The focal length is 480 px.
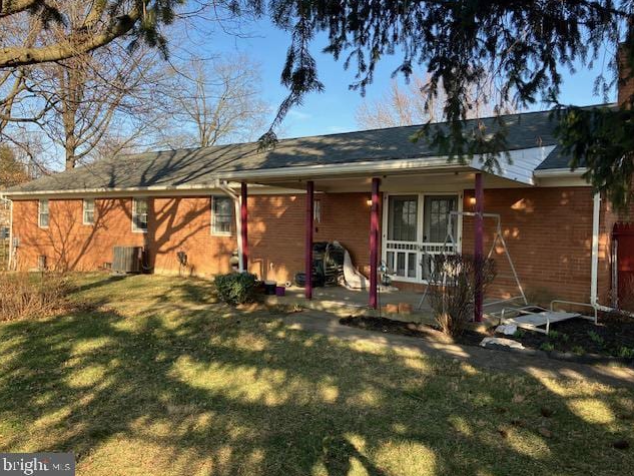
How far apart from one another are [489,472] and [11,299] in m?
8.37

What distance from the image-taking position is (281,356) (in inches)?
241

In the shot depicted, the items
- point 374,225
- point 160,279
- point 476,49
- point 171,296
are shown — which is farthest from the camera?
point 160,279

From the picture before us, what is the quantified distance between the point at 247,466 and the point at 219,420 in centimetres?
87

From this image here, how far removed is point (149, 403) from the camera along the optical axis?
472cm

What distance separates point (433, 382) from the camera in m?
5.13

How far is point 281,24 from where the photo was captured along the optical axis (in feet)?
14.9

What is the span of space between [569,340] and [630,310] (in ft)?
9.11

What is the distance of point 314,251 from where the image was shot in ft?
38.7

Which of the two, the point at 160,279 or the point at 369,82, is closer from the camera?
the point at 369,82

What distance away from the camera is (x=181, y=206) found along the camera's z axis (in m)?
15.1

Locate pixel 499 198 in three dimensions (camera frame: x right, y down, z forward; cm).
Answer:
(365, -78, 965)

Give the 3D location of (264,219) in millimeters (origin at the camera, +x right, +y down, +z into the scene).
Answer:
(-1458, -505, 13471)

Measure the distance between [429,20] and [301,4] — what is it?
4.09 ft

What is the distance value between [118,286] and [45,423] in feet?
29.0

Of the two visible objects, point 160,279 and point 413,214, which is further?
point 160,279

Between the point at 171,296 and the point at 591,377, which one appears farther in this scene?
the point at 171,296

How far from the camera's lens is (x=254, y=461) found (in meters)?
3.56

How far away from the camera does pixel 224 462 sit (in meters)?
3.54

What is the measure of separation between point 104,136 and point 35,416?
2165 centimetres

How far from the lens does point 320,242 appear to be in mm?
12211

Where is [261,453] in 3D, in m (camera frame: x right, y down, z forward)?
(-0.42, 1.64, 3.67)

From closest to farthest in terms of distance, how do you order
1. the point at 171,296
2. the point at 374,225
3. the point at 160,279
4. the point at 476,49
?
the point at 476,49
the point at 374,225
the point at 171,296
the point at 160,279
